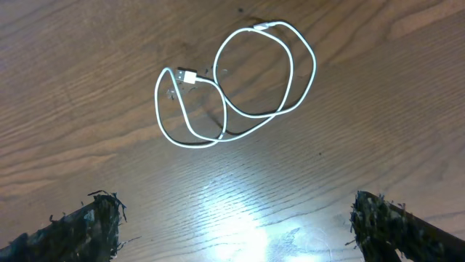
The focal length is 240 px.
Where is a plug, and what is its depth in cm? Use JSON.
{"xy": [184, 76], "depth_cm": 29.0}
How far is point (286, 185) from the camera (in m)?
0.301
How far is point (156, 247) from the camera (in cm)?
33.3
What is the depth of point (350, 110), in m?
0.280
